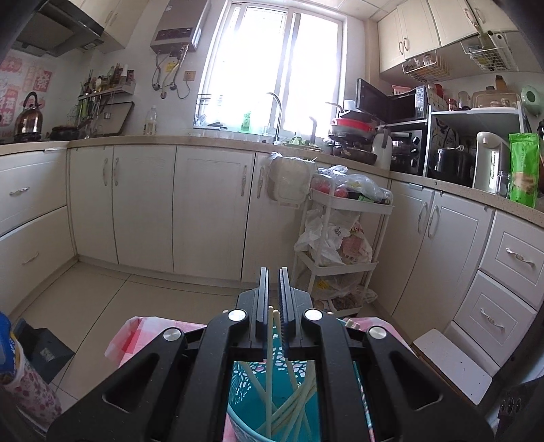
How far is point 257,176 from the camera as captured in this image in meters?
0.952

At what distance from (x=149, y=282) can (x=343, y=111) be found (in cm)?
167.8

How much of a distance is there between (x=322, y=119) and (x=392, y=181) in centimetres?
80.5

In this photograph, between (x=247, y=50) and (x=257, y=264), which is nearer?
(x=257, y=264)

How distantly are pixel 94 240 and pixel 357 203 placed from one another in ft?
4.602

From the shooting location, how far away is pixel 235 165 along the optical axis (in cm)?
92.7

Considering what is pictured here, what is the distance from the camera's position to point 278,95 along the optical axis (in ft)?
4.680

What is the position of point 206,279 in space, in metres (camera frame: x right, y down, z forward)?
(-0.354, 0.326, 1.088)

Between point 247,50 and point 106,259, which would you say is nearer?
point 106,259

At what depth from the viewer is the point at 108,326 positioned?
62.9 cm

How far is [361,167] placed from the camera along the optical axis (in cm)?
100.0

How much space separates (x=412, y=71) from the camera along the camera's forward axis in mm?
927

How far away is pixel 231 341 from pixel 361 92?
1.560 meters

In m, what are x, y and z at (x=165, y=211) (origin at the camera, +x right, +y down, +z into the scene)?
(-0.519, -0.046, 0.941)

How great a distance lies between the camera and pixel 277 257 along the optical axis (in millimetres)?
1081

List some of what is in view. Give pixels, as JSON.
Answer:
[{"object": "white stool", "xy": [452, 364]}, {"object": "cup", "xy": [245, 408]}, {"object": "flowered container", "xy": [20, 384]}, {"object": "white trolley", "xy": [343, 245]}]

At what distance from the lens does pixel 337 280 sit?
37.92 inches
